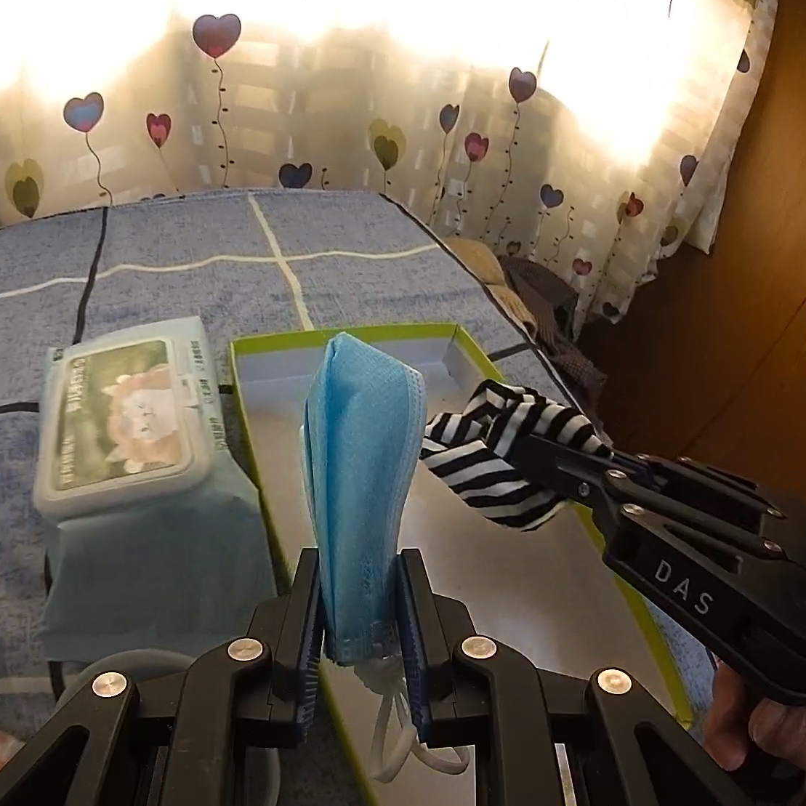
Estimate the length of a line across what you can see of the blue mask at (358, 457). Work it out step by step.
Real span ≈ 8.1 cm
Edges: (333, 661), (373, 347)
Span in pixels = sqrt((373 - 333)^2 + (661 - 347)^2) = 317 px
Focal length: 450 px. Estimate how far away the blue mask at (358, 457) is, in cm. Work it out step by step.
Distance = focal length * real span / span in pixels = 450 * 8.1 / 317 = 11.5 cm
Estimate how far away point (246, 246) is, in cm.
36.7
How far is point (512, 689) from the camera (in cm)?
6.6
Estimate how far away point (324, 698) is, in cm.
15.8
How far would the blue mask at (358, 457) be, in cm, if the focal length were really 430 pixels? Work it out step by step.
Distance = focal length * real span / span in pixels = 430 * 8.1 / 317 = 11.0 cm
